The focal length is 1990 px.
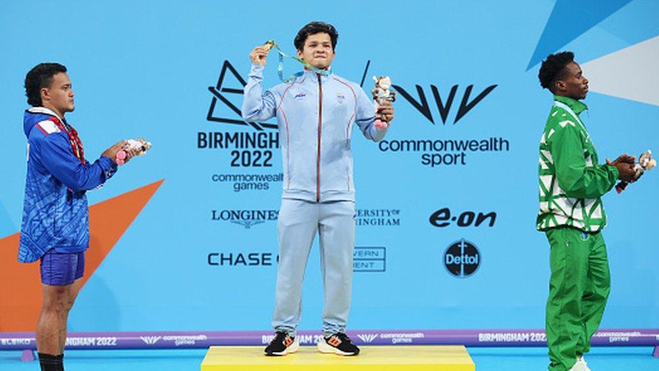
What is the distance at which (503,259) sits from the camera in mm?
13305

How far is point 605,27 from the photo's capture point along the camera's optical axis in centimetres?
1328

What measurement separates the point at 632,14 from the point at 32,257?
5.21m

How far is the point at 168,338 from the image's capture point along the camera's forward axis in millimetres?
12539

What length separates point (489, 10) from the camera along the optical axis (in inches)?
523

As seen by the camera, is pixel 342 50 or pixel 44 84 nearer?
pixel 44 84

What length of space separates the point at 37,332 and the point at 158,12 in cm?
389

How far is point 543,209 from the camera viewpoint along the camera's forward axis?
997cm

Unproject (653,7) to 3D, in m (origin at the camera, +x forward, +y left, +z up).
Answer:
(13.34, -2.17, 1.19)

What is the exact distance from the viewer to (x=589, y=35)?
13.3m

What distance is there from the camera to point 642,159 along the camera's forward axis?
9.84m

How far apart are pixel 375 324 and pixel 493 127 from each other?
1.52 metres

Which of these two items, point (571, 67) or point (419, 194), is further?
point (419, 194)

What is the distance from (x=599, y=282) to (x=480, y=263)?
3.42 metres

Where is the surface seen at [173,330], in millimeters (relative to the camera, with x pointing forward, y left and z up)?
(13195, 1030, -961)

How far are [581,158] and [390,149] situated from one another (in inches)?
150

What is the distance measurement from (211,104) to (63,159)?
3.76 m

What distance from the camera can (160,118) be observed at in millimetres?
13219

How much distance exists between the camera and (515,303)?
13320mm

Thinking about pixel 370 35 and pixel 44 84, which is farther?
pixel 370 35

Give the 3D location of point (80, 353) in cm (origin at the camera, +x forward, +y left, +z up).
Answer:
(1280, 160, -108)
